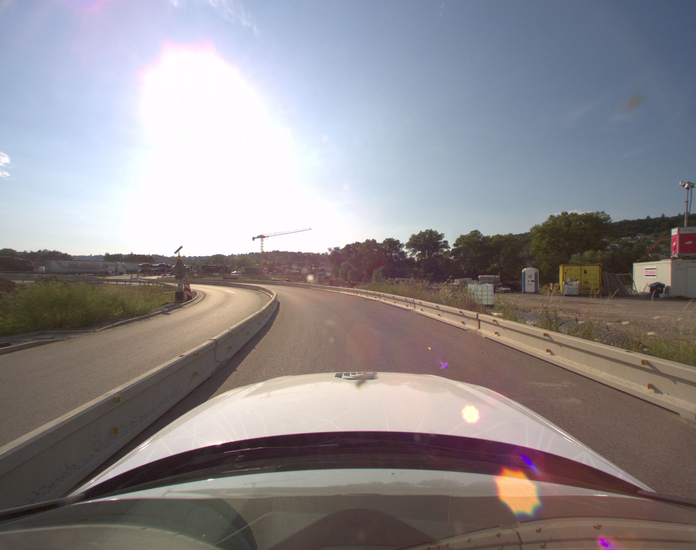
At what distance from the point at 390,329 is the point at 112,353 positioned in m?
6.47

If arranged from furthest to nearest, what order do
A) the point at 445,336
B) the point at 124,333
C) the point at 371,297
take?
the point at 371,297
the point at 124,333
the point at 445,336

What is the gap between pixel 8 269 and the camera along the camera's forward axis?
5968 cm

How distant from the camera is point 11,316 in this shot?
803 centimetres

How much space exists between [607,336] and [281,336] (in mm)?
6474

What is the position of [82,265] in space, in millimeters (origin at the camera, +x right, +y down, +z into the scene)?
(-74690, -2080, 71873)

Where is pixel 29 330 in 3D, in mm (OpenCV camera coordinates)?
(-10384, 1817, 8369)

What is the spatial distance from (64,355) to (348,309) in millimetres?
8325

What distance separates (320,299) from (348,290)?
11.8ft

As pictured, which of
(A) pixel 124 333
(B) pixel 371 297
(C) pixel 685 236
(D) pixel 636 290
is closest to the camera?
(A) pixel 124 333

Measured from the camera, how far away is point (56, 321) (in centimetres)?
906

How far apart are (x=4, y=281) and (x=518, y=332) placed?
71.3 feet

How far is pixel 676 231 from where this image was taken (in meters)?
19.2

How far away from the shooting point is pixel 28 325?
8.20 metres

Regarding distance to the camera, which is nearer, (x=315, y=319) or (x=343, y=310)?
(x=315, y=319)

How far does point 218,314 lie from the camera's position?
36.9 feet

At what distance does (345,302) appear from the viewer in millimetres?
14270

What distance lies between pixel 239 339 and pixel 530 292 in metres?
25.4

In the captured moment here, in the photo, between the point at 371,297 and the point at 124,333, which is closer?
the point at 124,333

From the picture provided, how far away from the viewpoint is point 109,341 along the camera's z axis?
694 centimetres

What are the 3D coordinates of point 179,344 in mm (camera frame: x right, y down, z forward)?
(-4145, 1667, 6224)

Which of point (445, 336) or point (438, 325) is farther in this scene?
point (438, 325)

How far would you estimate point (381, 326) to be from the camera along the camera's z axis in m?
7.62
